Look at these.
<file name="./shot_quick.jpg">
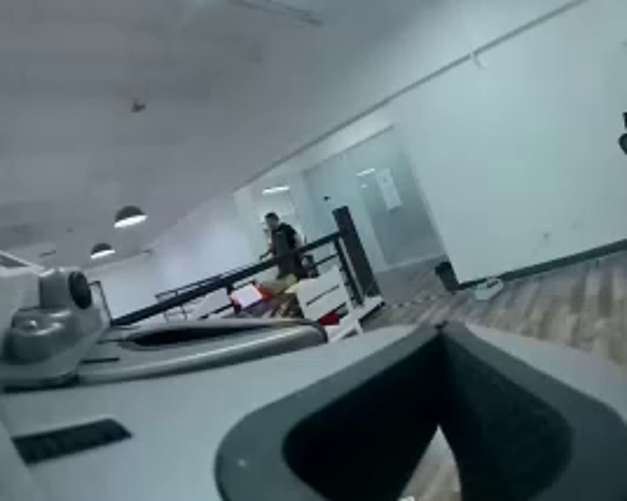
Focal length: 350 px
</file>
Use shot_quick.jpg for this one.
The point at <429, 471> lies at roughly 146 cm from the camera.
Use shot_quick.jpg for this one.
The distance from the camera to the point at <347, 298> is 269 cm.
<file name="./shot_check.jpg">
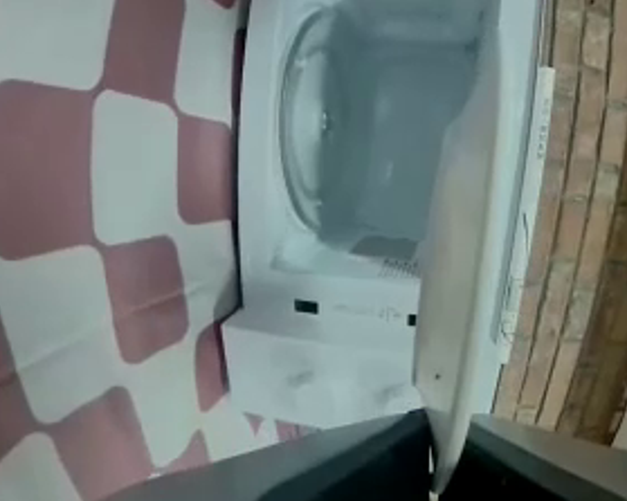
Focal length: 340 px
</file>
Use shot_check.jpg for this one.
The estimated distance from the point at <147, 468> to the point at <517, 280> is 33 cm.
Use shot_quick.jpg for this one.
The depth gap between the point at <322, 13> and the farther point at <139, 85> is 52 cm.
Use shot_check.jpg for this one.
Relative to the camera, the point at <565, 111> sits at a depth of 46 cm.
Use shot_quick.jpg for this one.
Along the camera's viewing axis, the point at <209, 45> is 362 cm out.
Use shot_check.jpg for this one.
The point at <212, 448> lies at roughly 31 cm from the camera.
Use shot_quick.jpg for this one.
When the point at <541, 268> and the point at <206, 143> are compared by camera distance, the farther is the point at <206, 143>.
